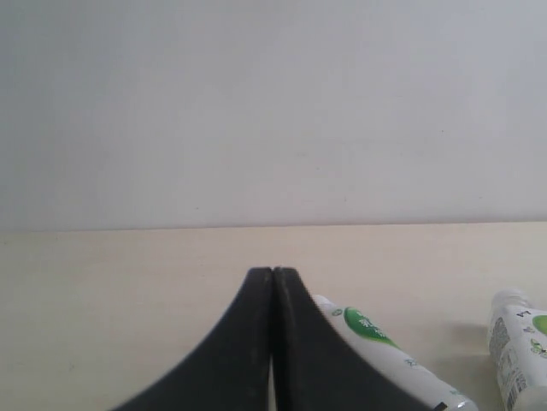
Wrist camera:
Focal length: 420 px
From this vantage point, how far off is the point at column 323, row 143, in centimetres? Looks like 68.3 centimetres.
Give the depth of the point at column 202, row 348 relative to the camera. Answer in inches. It's roughly 3.0 inches from the lens.
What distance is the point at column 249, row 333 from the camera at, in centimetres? About 8.2 centimetres.
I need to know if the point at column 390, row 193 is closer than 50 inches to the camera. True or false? True.
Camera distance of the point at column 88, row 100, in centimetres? I'd say 62.3 centimetres.
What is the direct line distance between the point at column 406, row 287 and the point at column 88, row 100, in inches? It comes to 20.4 inches.
